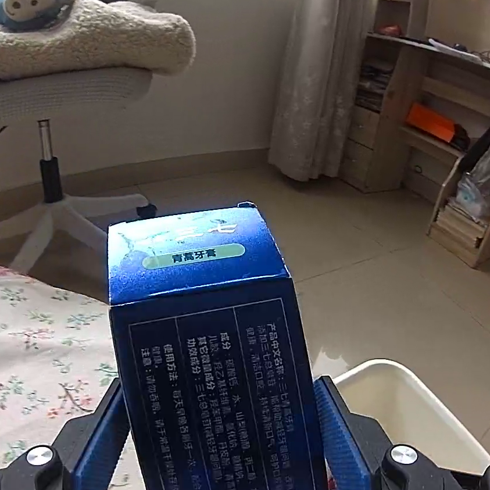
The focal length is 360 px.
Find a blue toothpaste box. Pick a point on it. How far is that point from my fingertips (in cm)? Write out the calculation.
Where the fingertips would meet: pixel (222, 390), depth: about 13.1 cm
Blue toothpaste box: pixel (205, 319), depth: about 10.1 cm
Ahead = object depth - fingertip depth = 10.1 - 13.1 = -3.0 cm
Right of the fingertips: about -0.5 cm
Down from the fingertips: about -2.8 cm
Total distance = sqrt(ahead^2 + right^2 + down^2) = sqrt((-3.0)^2 + (-0.5)^2 + (-2.8)^2) = 4.1 cm
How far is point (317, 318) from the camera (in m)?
0.82
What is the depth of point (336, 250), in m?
1.06
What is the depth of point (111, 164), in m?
1.25
